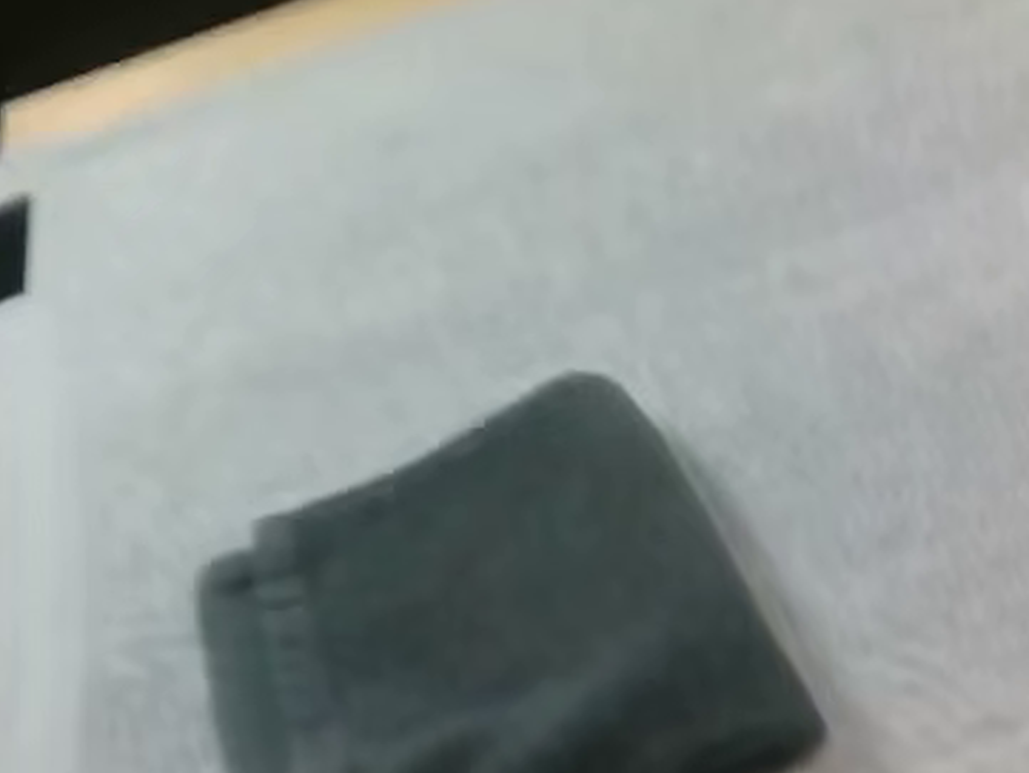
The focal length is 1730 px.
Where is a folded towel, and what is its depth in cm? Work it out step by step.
Location: (485, 660)
Opposite edges: (229, 771), (729, 548)
Span in pixels = sqrt((729 - 229)^2 + (771 - 548)^2) = 547 px
Physical span: about 14.3 cm
Distance from the camera = focal length * physical span / span in pixels = 1730 * 14.3 / 547 = 45.2 cm
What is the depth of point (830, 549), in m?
0.47
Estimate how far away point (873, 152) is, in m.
0.56
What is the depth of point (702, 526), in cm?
44.9
